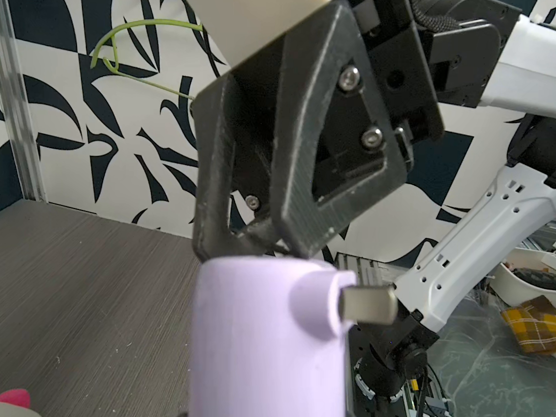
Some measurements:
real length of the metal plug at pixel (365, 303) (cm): 1.1
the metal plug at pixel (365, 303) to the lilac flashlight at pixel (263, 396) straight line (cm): 2.6
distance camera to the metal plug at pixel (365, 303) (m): 0.066
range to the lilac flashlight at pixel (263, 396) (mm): 67
